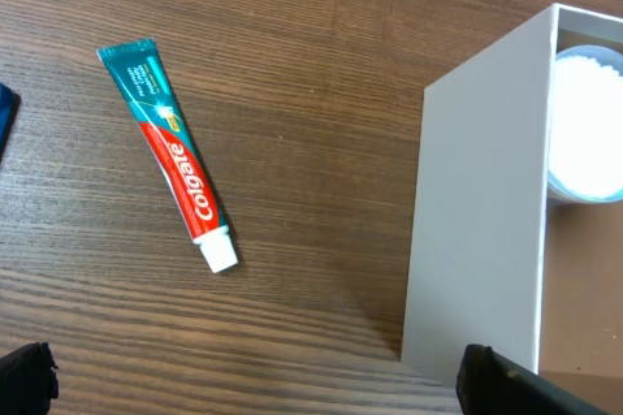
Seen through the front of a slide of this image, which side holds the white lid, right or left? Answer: left
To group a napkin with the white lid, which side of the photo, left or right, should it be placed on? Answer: left
